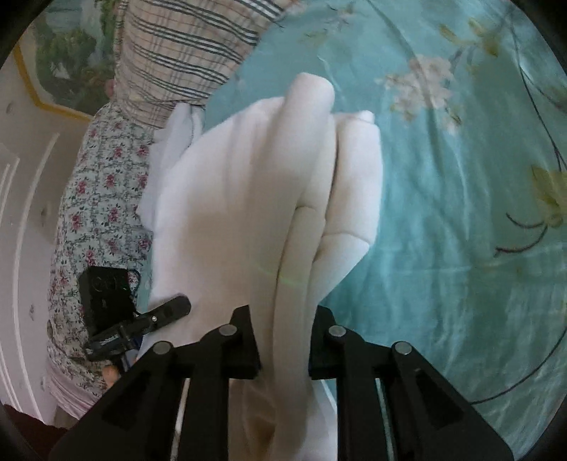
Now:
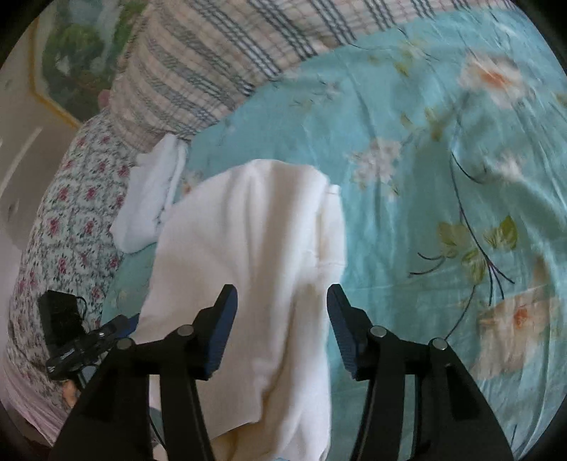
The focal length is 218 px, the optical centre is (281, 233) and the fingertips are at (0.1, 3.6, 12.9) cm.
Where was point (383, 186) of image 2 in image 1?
[438, 113]
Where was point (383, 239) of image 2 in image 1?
[451, 190]
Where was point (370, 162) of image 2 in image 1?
[413, 85]
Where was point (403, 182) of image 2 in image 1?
[463, 106]
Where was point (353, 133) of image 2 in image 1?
[383, 54]
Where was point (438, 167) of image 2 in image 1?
[508, 89]
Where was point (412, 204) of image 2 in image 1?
[484, 137]
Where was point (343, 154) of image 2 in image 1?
[375, 80]
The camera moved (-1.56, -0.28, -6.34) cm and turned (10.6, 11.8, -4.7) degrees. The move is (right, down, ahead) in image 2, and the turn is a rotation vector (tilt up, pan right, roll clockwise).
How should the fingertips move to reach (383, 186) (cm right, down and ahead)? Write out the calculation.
Same point in image 1: (438, 113)
Lens distortion: too large to triangulate
Depth by eye ≈ 18.8 cm
Right of the camera ≈ 9.7 cm
Down from the camera ≈ -4.5 cm
Offset = (right, down, depth) - fingertips = (9.7, -4.5, 18.8) - (0.1, 3.6, 12.9) = (9.6, -8.1, 5.9) cm
Between the fingers? no
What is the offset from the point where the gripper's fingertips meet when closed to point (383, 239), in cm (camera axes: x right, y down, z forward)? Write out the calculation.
Same point in image 1: (451, 190)
Lens distortion: too large to triangulate
Depth by eye ≈ 16.6 cm
Right of the camera ≈ 8.5 cm
Down from the camera ≈ 0.4 cm
Offset = (right, down, depth) - fingertips = (8.5, 0.4, 16.6) - (0.1, 3.6, 12.9) = (8.4, -3.2, 3.7) cm
Between the fingers? no
